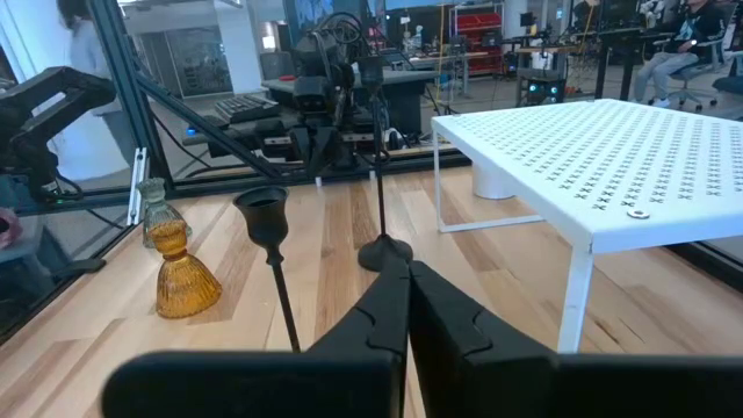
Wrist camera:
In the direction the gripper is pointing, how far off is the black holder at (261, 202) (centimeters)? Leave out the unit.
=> 10.6
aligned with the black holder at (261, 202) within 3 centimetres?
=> no
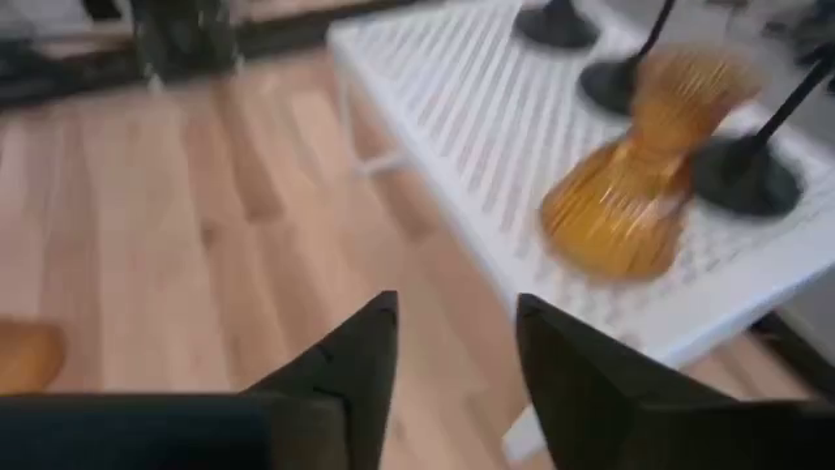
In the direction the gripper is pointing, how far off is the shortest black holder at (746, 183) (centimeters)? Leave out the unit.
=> 11.9
